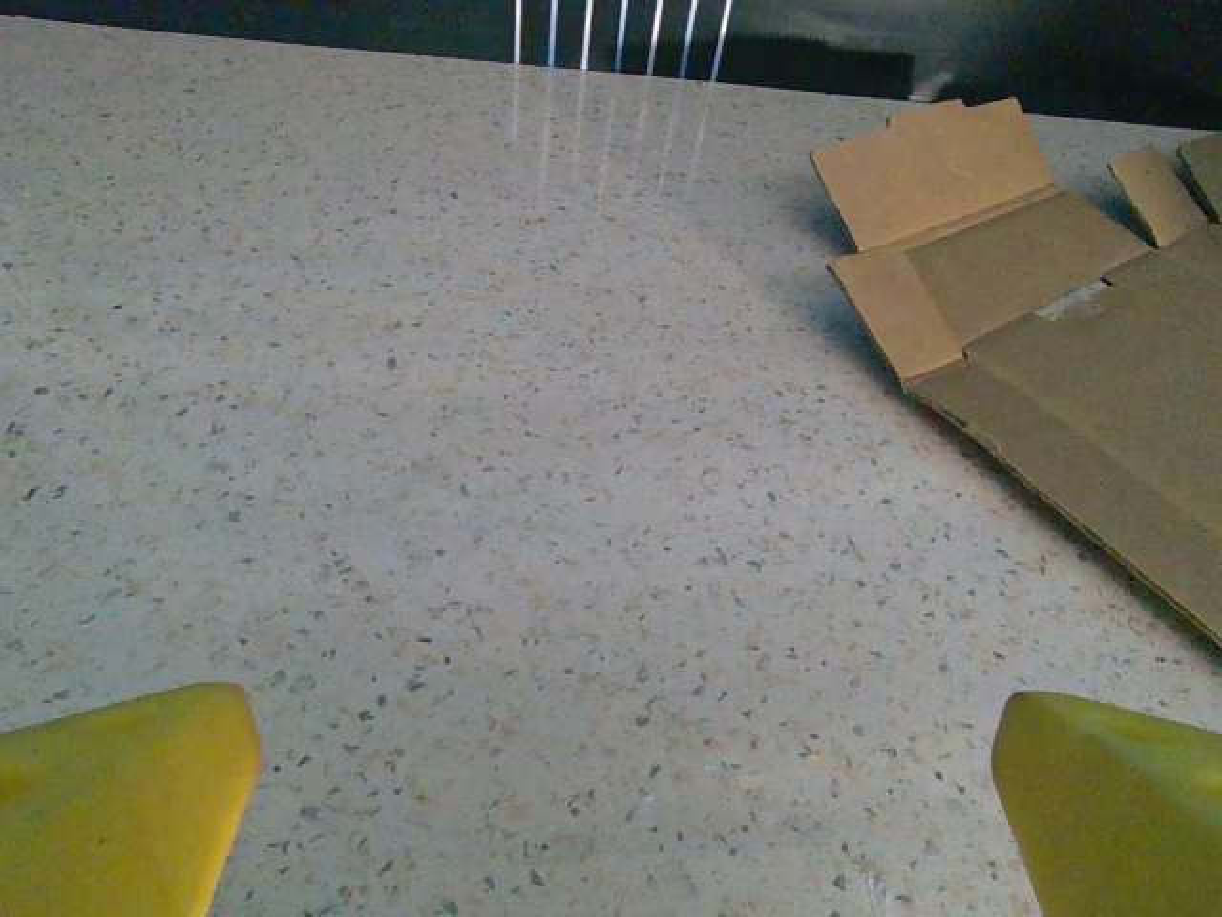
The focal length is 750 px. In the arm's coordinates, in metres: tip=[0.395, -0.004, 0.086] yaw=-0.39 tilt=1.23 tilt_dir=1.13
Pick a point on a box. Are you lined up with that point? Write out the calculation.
Box: at (1072, 325)
Where the gripper would land if it went straight down: (569, 885)
Error right in the image: about 0.193 m
Error up in the image: about 0.207 m
Image right, in the arm's axes = (cos(yaw), sin(yaw)) = (cos(-0.39), sin(-0.39)) = (0.925, -0.380)
Image up, in the arm's axes = (-sin(yaw), cos(yaw)) = (0.380, 0.925)
Move = error right * image right + error up * image up = 0.193 * (0.925, -0.380) + 0.207 * (0.380, 0.925) = (0.257, 0.118) m
Target = tip + move = (0.395, -0.004) + (0.257, 0.118) = (0.652, 0.114) m
Distance to move = sqrt(0.257^2 + 0.118^2) = 0.283 m
Lined up (within 0.02 m)? 0.283 >= 0.02, so no
